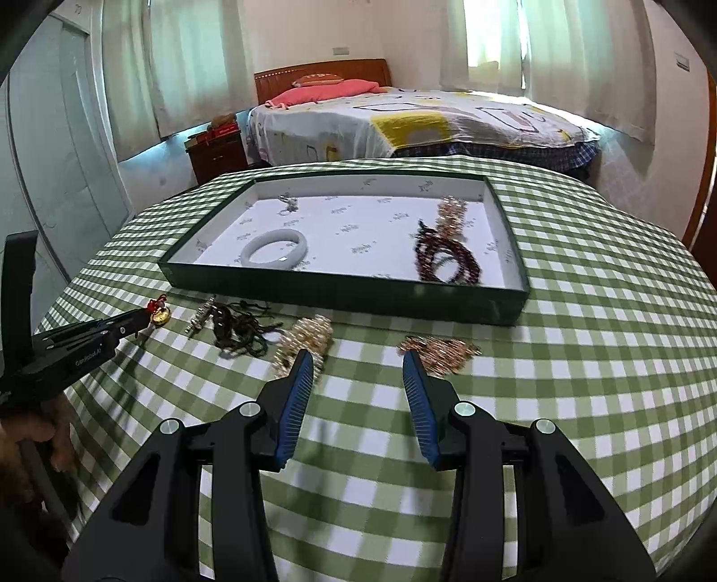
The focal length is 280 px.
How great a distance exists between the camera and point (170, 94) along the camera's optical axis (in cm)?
143.2

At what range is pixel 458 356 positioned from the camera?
0.529ft

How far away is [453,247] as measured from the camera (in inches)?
9.20

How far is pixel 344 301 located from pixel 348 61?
9.518 feet

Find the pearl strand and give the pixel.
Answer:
[307,340]

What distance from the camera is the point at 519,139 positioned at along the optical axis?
0.727 meters

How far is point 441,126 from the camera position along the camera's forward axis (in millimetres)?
590

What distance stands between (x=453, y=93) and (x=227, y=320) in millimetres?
2023

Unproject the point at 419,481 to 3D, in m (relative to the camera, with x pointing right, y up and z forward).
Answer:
(0.031, -0.096, 0.111)

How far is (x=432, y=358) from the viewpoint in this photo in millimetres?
163

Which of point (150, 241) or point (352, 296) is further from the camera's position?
point (150, 241)

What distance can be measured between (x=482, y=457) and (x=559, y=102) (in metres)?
1.824

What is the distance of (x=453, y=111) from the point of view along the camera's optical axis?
2.218 feet

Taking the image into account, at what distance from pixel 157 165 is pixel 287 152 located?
164.4cm

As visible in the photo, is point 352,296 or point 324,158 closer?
point 352,296

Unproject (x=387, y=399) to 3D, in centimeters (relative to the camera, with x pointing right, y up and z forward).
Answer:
(1.7, -6.3, 14.9)

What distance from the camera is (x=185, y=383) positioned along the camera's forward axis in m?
0.165

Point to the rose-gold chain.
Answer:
(437, 349)

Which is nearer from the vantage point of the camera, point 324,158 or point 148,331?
point 148,331
